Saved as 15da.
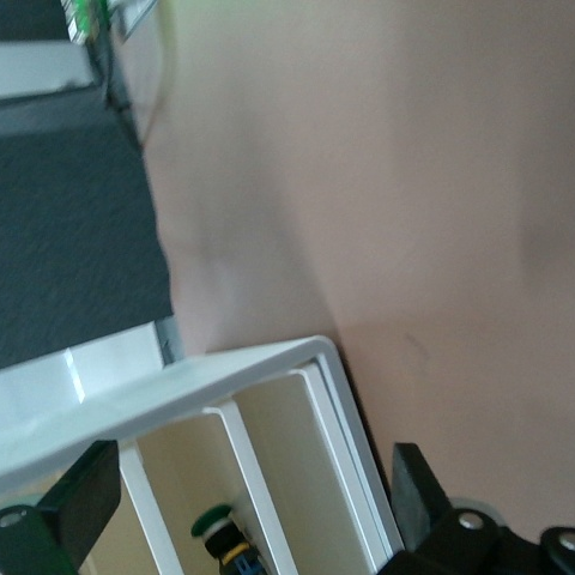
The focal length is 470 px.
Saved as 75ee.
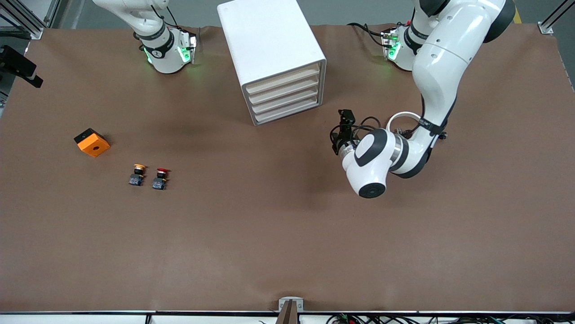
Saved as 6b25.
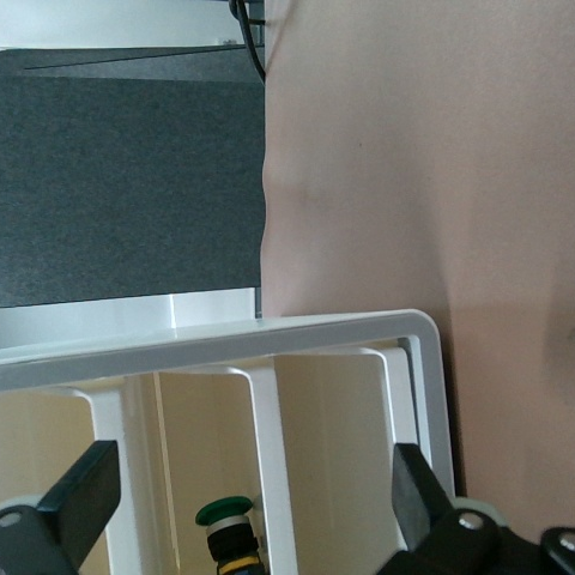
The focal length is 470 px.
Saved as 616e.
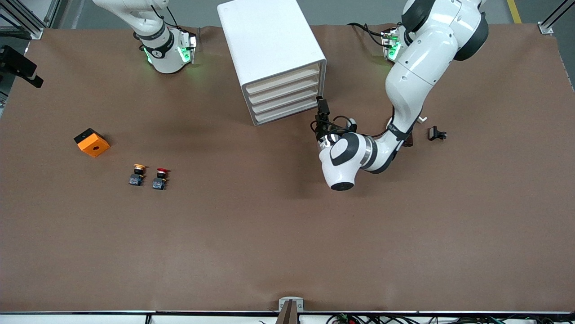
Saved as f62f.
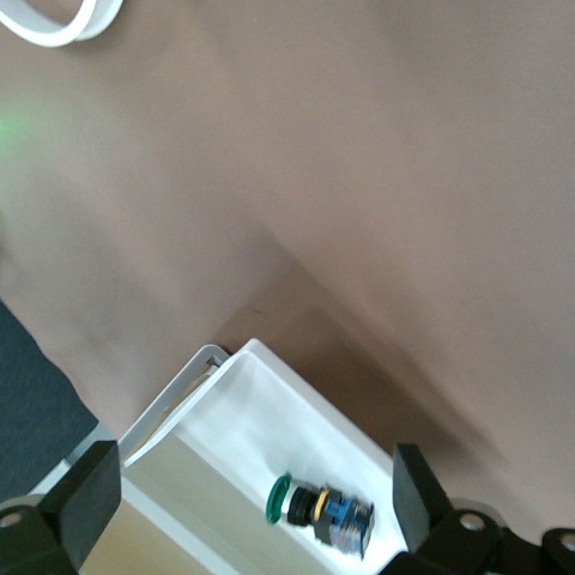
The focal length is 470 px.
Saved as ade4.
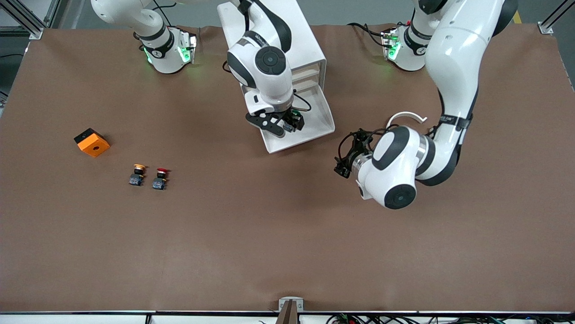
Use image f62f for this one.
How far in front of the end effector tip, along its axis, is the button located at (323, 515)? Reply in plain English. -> The button located at (323, 515) is 207 mm ahead.
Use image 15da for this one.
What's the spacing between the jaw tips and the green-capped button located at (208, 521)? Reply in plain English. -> Looks like 264 mm.
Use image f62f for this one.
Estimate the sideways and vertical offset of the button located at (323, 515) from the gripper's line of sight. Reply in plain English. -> Move 41 mm right and 141 mm down.
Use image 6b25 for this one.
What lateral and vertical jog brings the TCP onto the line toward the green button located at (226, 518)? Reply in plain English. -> Translate 29 mm left and 98 mm down.
